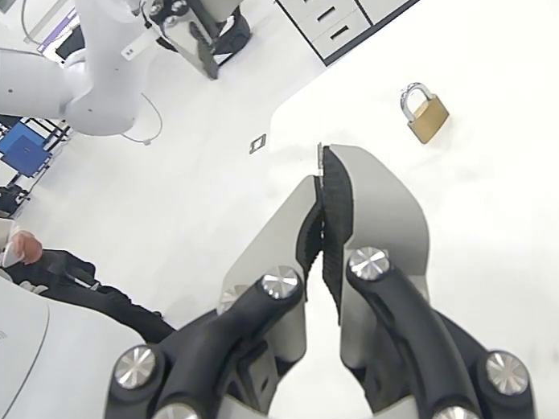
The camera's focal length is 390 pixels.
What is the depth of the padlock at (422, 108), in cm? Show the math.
True span ≈ 4.2 cm
Edge pixels: (408, 124), (436, 95)
Span in pixels = √((436 − 408)² + (124 − 95)²) = 40 px
Depth = focal length × true span ÷ span in pixels = 390 × 4.2 ÷ 40 = 41.0 cm
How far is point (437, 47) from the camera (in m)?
0.517
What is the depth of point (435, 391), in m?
0.061
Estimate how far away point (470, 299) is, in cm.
27.5
